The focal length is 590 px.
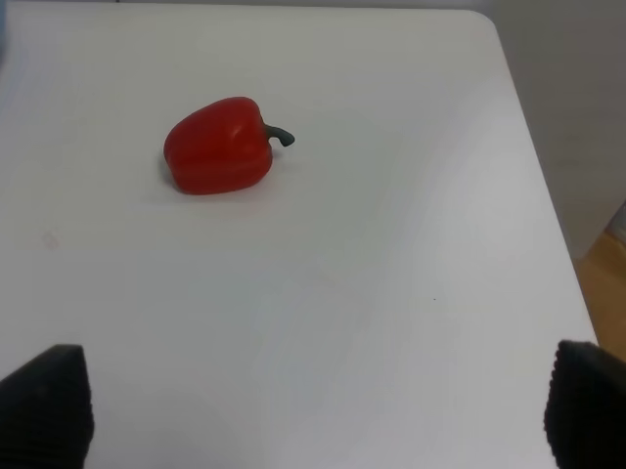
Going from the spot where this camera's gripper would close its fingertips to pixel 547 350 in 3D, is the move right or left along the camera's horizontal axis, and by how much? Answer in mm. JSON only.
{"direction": "right", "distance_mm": 41}

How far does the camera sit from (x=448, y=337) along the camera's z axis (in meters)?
0.423

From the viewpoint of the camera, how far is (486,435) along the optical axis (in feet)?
1.248

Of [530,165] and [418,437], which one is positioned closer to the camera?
[418,437]

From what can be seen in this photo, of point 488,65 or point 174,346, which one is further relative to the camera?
point 488,65

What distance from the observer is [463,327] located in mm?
428

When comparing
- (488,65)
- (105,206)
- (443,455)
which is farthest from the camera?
(488,65)

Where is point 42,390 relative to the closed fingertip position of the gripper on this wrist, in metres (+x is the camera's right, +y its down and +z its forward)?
(-0.045, -0.006, -0.027)

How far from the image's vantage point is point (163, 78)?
1.971 feet

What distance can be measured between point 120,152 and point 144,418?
0.251m

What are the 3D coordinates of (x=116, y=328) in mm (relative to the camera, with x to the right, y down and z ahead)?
(-140, 66, 423)

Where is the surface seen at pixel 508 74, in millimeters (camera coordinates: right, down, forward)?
(197, -164, 614)

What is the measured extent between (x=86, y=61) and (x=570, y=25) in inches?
22.70

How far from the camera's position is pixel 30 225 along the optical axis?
0.480m

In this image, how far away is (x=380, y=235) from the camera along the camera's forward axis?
0.479 m

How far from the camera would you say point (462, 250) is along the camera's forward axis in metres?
0.471

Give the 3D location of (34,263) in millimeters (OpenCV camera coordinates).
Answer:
(-213, 21, 457)

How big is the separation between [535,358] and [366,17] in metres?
0.622

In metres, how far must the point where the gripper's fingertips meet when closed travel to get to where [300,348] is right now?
0.300

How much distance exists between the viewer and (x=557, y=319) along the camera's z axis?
0.434 m

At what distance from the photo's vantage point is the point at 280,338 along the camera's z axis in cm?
42.0

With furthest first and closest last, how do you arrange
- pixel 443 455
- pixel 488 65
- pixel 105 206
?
1. pixel 488 65
2. pixel 105 206
3. pixel 443 455

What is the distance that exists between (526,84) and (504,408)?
57.7 cm

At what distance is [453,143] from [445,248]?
4.87 inches

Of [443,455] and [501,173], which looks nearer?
[443,455]

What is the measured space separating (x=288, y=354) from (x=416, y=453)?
105 mm

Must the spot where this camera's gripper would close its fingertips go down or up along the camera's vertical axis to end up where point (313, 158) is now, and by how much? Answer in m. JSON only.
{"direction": "up", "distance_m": 0.099}
